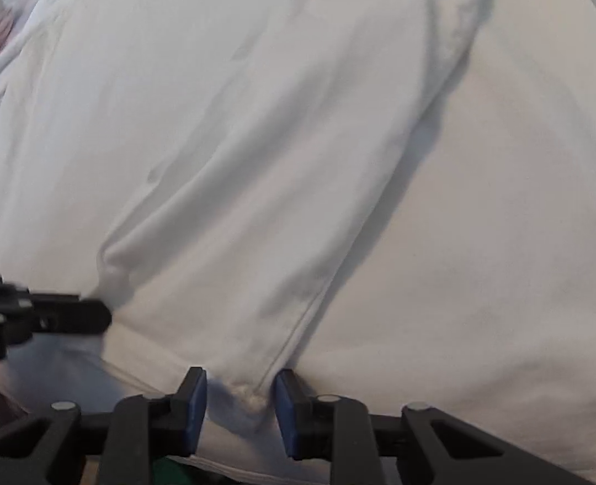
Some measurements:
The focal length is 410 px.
In this image, the depth of pixel (314, 117) is roughly 21 centimetres.
Of pixel (266, 169) and pixel (228, 396), the more distant from the viewpoint is pixel (266, 169).
In camera coordinates, pixel (552, 290) has a depth of 15 centimetres.
Ranking pixel (475, 48) and pixel (153, 135) by depth, the farther comes out as pixel (153, 135).
